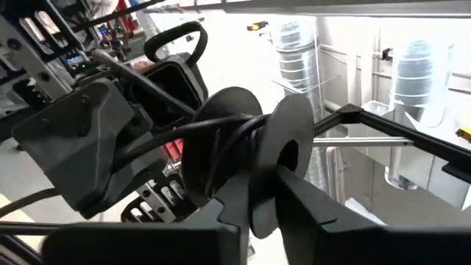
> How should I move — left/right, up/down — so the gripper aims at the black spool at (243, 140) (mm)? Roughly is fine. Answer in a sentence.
Relative to where the gripper currently aims, the black spool at (243, 140) lies 7 millimeters to the left and 14 millimeters up.
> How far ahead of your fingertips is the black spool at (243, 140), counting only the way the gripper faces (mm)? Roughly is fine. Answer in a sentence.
The forward distance from the fingertips along the gripper's pointing direction to the black spool at (243, 140) is 8 millimeters.
